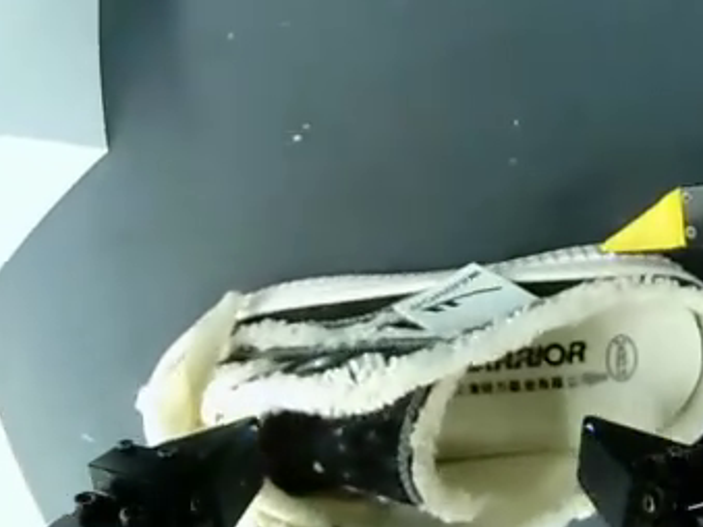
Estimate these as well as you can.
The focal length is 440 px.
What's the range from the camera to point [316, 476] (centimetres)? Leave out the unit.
13.2

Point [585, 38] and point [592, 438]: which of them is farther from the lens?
point [585, 38]

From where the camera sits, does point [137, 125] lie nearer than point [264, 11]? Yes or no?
no

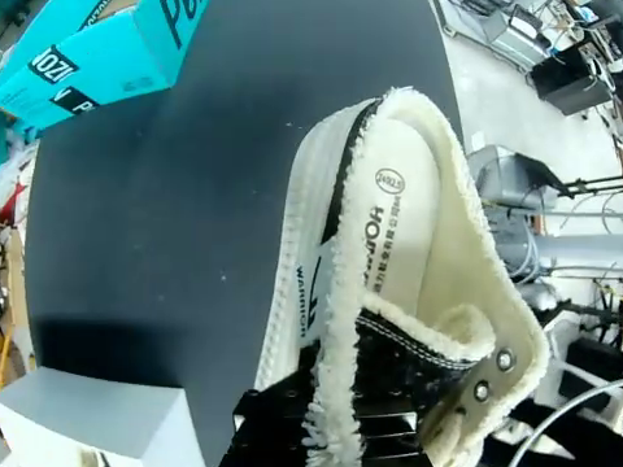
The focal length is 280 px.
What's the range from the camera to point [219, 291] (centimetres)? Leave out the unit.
28.5

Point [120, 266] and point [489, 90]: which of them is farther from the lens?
point [489, 90]

